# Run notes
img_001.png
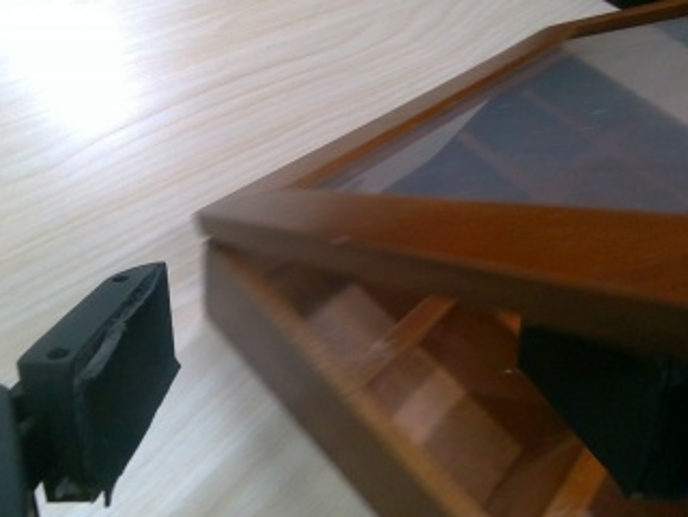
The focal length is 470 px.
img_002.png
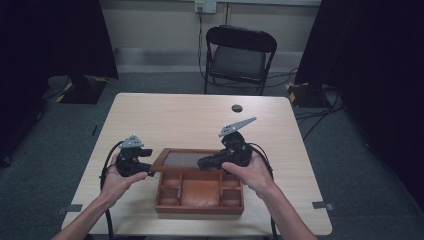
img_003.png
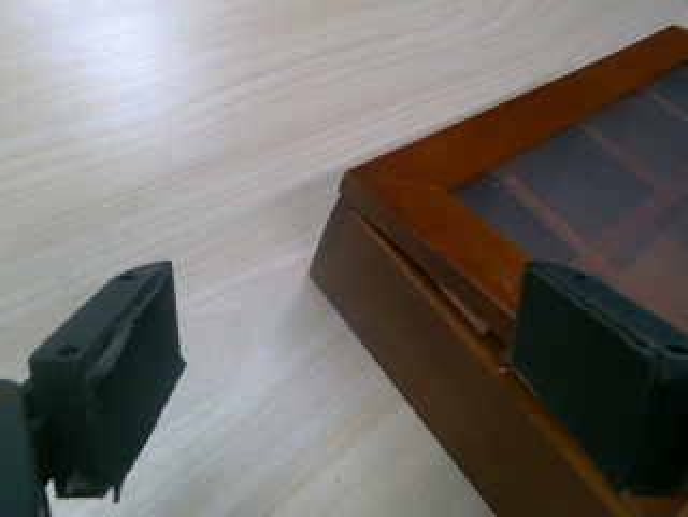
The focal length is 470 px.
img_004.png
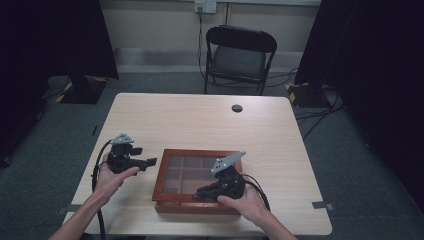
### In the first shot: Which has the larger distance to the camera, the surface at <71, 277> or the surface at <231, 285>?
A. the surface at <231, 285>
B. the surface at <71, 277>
B

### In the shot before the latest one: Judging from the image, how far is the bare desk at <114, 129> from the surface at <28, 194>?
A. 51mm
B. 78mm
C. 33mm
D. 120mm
A

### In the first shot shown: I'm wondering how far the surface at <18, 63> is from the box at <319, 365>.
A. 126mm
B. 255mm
B

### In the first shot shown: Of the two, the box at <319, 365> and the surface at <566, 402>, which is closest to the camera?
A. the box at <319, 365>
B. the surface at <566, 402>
B

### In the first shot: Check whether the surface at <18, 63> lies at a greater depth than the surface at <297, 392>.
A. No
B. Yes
B

